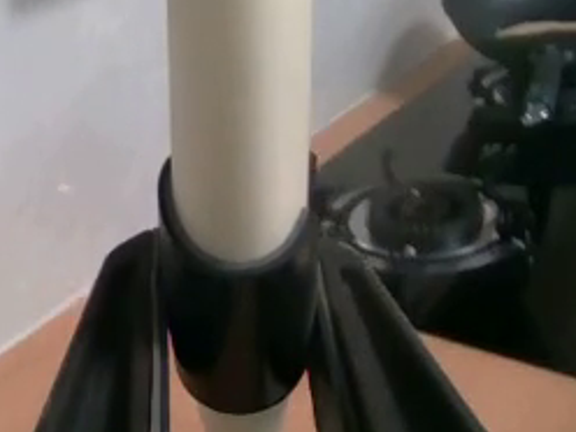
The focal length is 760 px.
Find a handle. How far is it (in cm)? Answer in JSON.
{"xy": [540, 103], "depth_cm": 85.0}
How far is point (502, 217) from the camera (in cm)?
76.7
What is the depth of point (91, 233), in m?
0.828
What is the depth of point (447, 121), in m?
1.003
